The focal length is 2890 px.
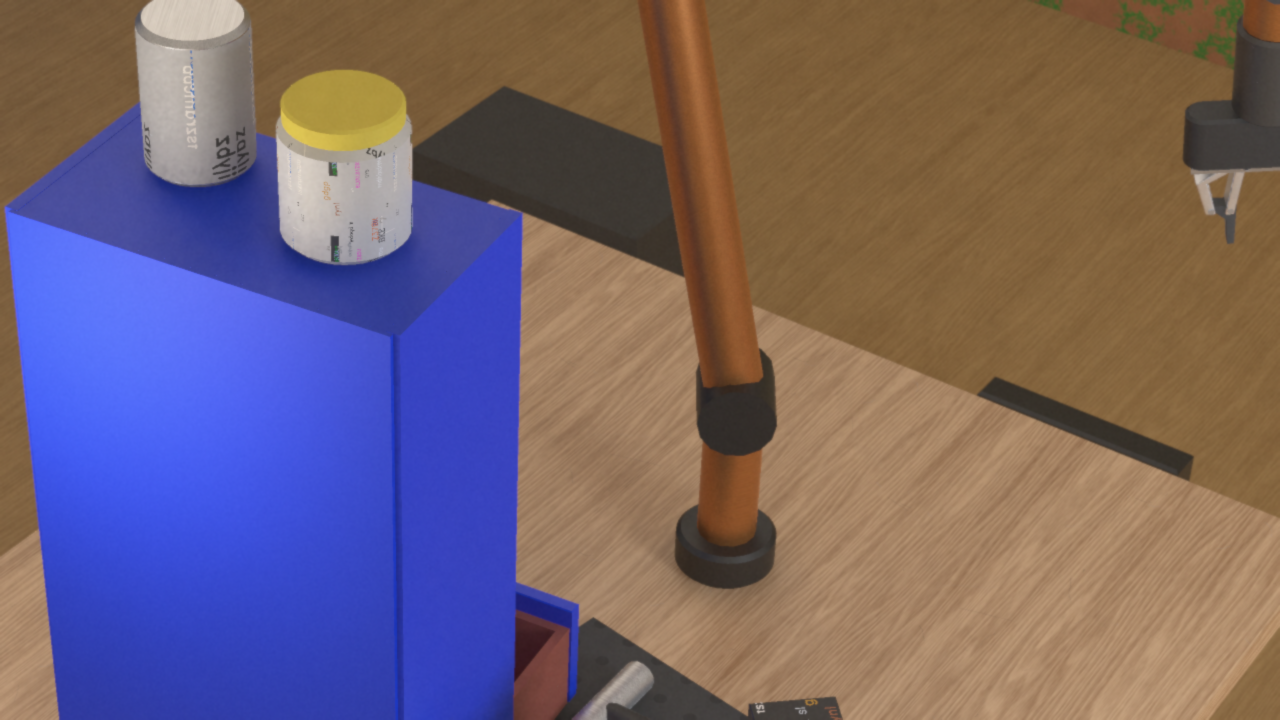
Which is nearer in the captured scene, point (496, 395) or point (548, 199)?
point (496, 395)

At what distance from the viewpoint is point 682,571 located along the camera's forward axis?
2448 millimetres

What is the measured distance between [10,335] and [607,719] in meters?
2.264

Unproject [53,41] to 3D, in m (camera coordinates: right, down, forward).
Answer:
(-1.022, -0.555, 5.033)

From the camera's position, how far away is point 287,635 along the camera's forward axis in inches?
77.20

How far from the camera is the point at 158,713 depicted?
2070 millimetres

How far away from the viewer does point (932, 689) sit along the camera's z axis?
234.6 cm

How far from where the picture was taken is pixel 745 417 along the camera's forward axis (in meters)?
2.337

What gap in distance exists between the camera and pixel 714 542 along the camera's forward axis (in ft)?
7.974

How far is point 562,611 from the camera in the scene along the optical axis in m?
2.248

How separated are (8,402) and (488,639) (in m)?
2.277

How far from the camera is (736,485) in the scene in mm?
2392

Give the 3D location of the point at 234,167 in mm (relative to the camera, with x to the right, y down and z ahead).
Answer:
(-266, -127, 1899)

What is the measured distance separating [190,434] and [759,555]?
669 millimetres

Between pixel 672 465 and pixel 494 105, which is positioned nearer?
pixel 672 465

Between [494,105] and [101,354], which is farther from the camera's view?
[494,105]

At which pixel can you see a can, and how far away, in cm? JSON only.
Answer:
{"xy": [196, 90], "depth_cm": 185.3}

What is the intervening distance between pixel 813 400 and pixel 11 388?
188.5 centimetres
